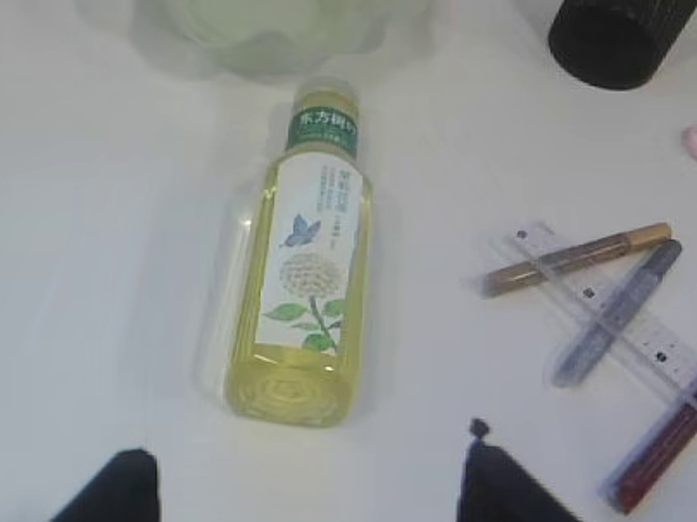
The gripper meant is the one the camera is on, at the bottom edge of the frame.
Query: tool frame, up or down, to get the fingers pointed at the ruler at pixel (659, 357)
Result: Down.
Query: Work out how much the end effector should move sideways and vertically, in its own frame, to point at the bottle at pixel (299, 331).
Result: Left 0.2 cm, down 8.2 cm.
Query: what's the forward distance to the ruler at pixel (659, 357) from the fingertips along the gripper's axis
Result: 31.5 cm.
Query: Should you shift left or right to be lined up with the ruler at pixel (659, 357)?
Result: Right.
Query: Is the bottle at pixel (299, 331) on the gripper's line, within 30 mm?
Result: No.
